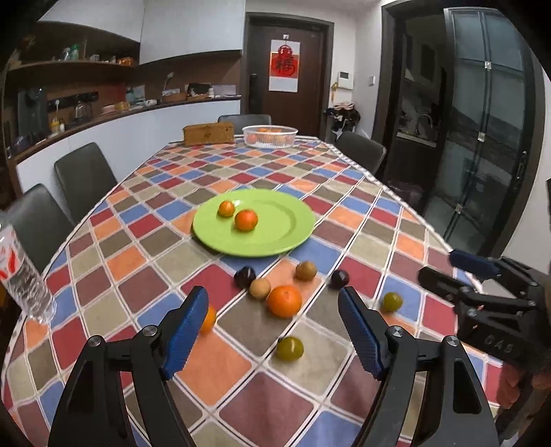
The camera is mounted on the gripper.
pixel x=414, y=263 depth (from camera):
32.1 cm
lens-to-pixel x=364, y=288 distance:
27.7 cm
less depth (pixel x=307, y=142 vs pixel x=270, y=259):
pixel x=270, y=259
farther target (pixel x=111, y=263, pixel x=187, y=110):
pixel x=187, y=110
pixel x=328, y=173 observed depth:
65.4 cm
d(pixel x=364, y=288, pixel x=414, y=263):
13.7 cm
